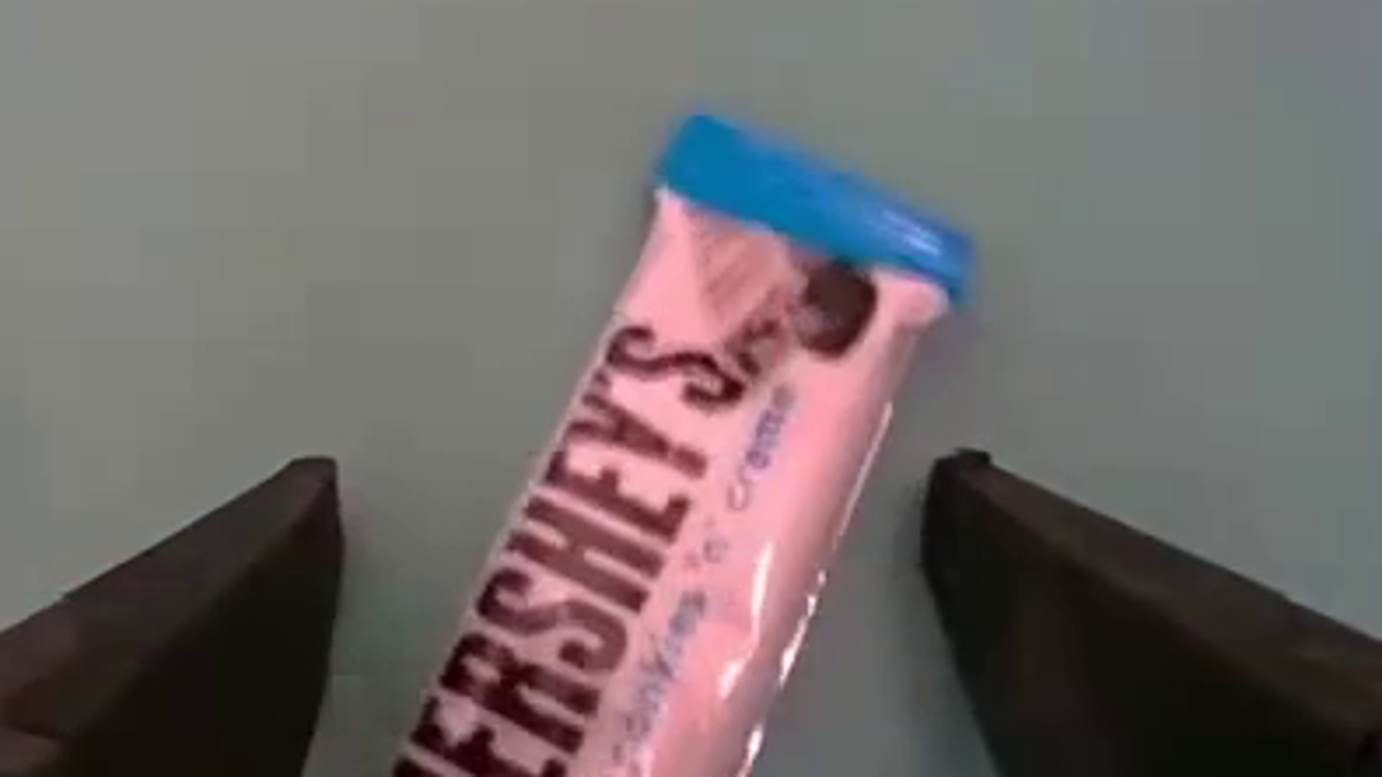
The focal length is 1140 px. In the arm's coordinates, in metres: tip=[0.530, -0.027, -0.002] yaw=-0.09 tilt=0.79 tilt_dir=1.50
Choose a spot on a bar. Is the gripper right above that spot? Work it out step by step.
Bar: at (635, 596)
Spot straight below the gripper: (642, 507)
Error right in the picture ~ -0.001 m
Error up in the picture ~ -0.009 m
Picture right, in the arm's axes = (cos(yaw), sin(yaw)) = (cos(-0.09), sin(-0.09)) = (0.996, -0.090)
Picture up, in the arm's axes = (-sin(yaw), cos(yaw)) = (0.090, 0.996)
Move = error right * picture right + error up * picture up = -0.001 * (0.996, -0.090) + (-0.009) * (0.090, 0.996) = (-0.002, -0.009) m
Goal = tip + move = (0.530, -0.027) + (-0.002, -0.009) = (0.528, -0.036) m
Distance to move = sqrt((-0.002)**2 + (-0.009)**2) = 0.009 m
Lined up (within 0.02 m)? 0.009 < 0.02, so yes
